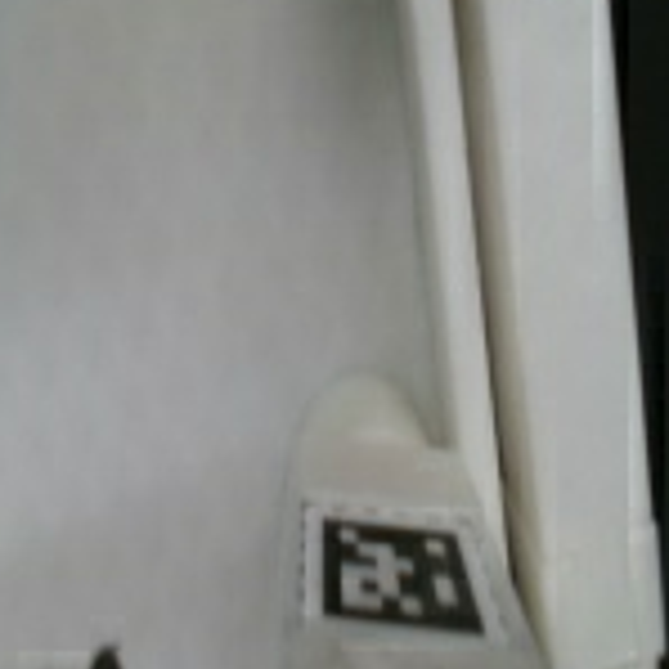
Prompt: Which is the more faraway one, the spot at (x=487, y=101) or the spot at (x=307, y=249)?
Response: the spot at (x=307, y=249)

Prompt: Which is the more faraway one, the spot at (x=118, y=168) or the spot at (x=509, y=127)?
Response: the spot at (x=118, y=168)

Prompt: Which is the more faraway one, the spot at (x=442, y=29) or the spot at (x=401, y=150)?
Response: the spot at (x=401, y=150)

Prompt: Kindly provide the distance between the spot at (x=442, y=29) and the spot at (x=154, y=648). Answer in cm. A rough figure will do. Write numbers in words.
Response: ten centimetres

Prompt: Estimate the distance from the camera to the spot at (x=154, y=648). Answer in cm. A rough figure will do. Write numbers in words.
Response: sixteen centimetres

